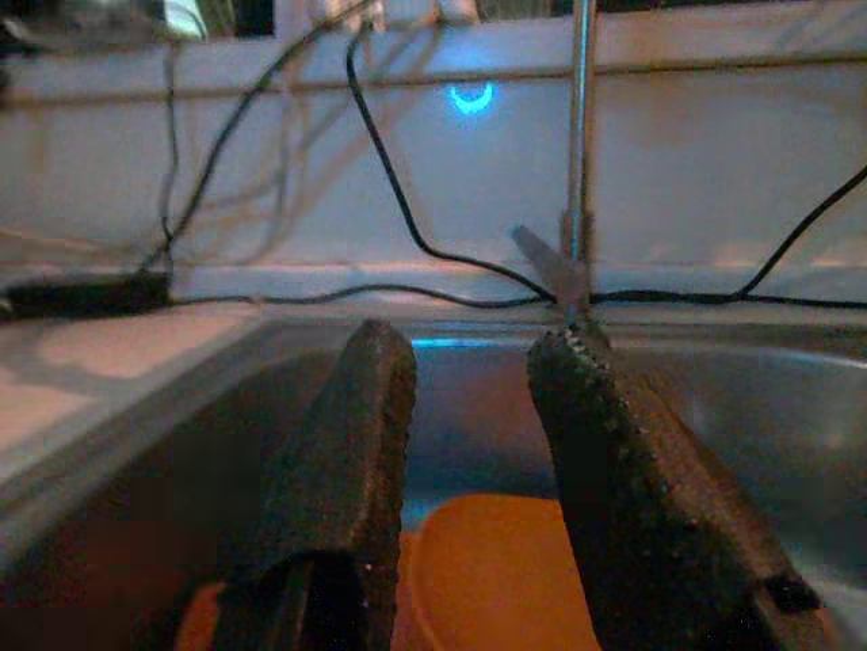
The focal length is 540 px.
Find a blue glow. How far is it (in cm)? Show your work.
Position in the image: (468, 105)
Edge pixels: (453, 101), (492, 97)
Span in pixels = sqrt((492 - 453)**2 + (101 - 97)**2) = 39 px
Real span ~ 3.3 cm
Depth = focal length * real span / span in pixels = 540 * 3.3 / 39 = 45.7 cm
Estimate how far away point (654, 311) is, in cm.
44.9
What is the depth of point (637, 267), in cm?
47.4
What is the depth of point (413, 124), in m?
0.47
